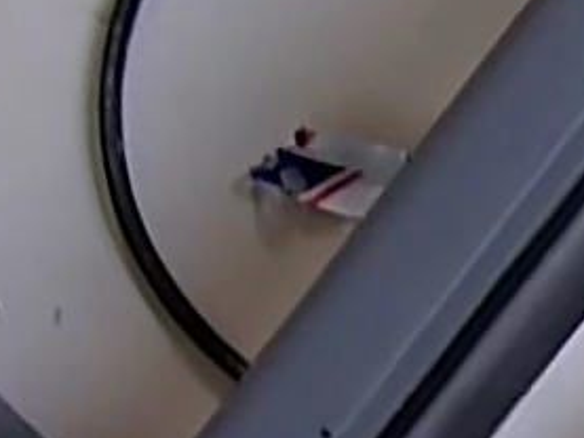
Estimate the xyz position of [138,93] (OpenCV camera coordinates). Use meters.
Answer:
(-0.059, -0.049, 0.505)

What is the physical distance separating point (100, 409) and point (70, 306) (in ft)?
0.145

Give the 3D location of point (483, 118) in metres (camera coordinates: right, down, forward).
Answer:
(0.054, -0.028, 0.350)

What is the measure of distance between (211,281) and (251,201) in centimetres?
3.4

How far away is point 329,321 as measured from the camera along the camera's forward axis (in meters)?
0.349

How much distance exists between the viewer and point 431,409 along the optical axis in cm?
37.5

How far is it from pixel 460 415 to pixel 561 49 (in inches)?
4.69

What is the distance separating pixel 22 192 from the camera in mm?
528

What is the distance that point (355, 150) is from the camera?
0.470 m

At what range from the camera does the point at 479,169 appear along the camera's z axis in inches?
13.68

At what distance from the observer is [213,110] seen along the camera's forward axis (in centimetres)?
49.8

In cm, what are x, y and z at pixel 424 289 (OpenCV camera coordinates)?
(3.7, 2.0, 34.7)

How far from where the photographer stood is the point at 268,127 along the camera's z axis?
0.489m

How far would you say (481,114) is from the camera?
350mm

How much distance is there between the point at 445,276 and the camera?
1.138ft
